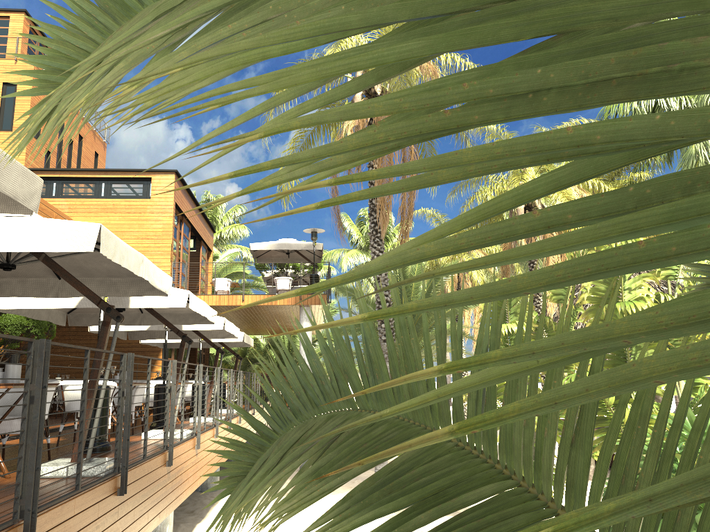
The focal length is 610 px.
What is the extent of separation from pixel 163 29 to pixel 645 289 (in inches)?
278

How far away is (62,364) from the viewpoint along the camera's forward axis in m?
17.4

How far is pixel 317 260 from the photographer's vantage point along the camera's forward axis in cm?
2244

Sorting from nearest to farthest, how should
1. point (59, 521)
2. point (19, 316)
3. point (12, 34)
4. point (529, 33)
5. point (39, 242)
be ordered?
1. point (529, 33)
2. point (59, 521)
3. point (39, 242)
4. point (19, 316)
5. point (12, 34)

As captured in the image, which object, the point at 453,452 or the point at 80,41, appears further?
the point at 80,41

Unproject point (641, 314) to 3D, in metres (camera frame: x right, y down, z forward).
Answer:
(0.09, 0.02, 0.18)

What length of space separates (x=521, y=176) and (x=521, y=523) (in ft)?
55.4

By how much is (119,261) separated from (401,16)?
4860 millimetres

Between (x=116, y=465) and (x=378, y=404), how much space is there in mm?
4601

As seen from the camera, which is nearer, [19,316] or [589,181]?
[19,316]

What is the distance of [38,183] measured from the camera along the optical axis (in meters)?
3.42

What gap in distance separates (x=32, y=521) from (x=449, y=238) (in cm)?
392

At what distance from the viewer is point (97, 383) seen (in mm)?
5366

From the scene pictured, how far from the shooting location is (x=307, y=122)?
27cm

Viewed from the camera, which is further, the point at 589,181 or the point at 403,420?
the point at 589,181

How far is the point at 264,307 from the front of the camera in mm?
18791

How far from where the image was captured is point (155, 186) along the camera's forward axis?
18.6 metres

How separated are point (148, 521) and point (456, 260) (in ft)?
46.3

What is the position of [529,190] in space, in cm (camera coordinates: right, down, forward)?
(9, -3, 30)

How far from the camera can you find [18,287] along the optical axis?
262 inches

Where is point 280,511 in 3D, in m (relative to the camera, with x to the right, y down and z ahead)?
(-0.13, 0.43, 1.03)

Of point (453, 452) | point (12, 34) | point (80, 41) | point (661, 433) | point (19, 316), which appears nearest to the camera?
point (661, 433)

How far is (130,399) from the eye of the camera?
206 inches
